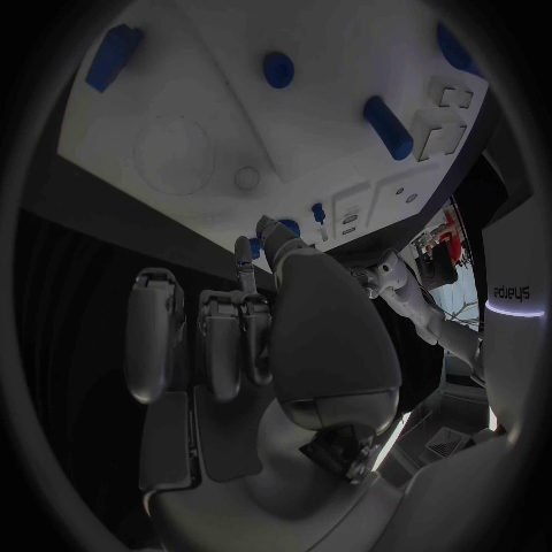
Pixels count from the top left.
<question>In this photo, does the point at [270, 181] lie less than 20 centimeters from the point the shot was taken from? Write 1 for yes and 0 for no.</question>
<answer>1</answer>
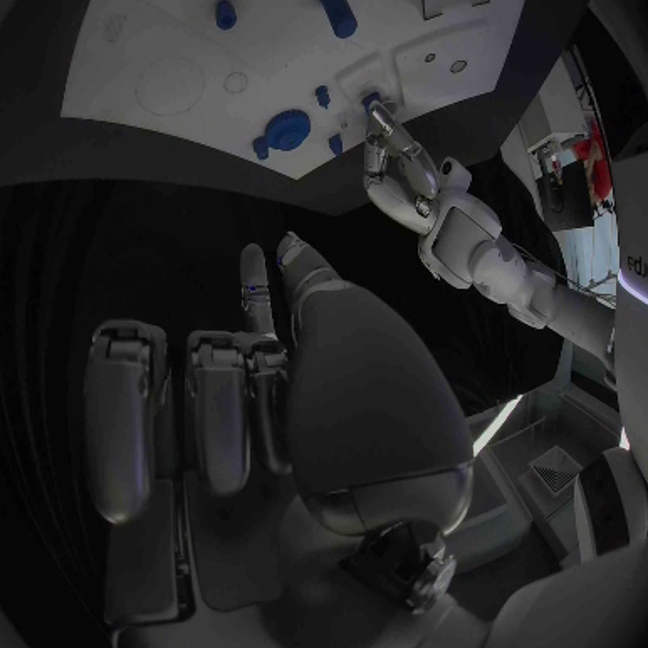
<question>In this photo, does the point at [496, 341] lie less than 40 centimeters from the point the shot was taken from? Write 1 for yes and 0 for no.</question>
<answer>0</answer>
